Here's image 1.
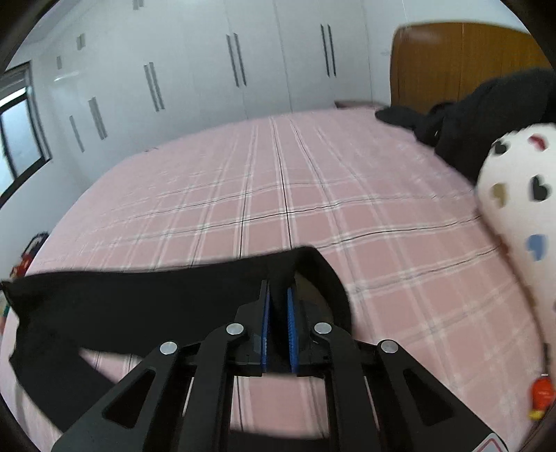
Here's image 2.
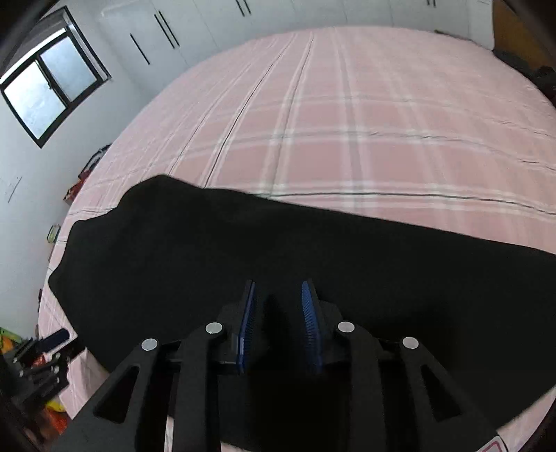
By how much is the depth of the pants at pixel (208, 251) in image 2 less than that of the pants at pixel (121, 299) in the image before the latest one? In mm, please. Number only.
120
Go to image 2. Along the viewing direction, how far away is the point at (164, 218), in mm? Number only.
166
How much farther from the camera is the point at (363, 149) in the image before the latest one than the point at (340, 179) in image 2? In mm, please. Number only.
429
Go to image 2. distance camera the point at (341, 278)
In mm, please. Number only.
107
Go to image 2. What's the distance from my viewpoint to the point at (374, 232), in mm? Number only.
111
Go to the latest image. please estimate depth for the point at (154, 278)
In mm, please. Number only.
139
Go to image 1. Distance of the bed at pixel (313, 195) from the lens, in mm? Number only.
414
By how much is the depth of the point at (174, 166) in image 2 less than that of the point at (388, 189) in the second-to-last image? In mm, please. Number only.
190
